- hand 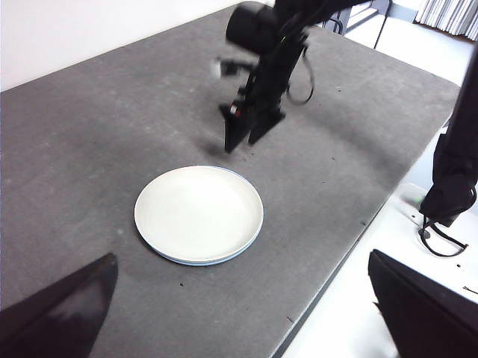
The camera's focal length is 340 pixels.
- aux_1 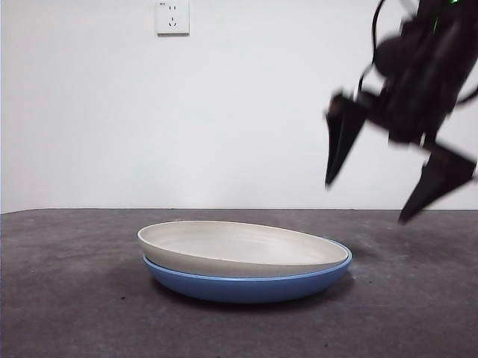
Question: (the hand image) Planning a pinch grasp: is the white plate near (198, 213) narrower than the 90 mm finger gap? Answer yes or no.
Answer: no

